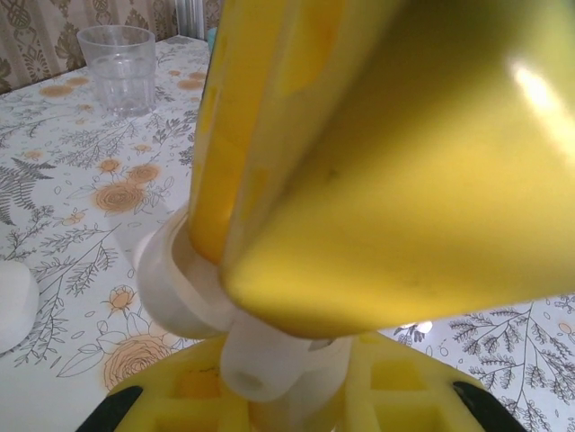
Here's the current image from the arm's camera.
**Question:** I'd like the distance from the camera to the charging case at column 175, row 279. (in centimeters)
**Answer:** 6.1 centimeters

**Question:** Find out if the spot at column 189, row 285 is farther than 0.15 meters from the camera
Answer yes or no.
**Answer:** No

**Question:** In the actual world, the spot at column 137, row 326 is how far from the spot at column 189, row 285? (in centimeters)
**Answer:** 20.2 centimeters

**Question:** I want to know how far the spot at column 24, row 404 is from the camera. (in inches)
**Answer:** 7.5 inches

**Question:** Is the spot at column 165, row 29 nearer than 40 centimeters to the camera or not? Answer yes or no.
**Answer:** No

